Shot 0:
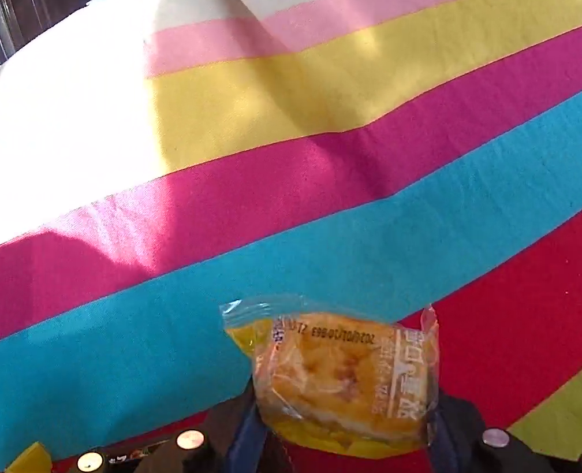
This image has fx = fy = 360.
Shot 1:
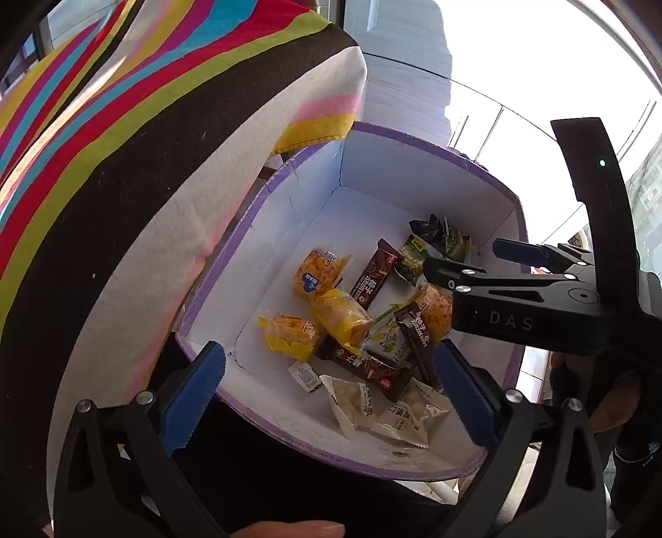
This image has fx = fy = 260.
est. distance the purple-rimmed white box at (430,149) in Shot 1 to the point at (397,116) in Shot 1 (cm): 15
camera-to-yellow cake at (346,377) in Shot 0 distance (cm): 9
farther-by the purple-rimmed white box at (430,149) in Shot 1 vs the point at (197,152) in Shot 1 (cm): 16
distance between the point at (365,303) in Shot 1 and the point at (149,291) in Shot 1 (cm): 21
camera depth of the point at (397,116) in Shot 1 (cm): 36
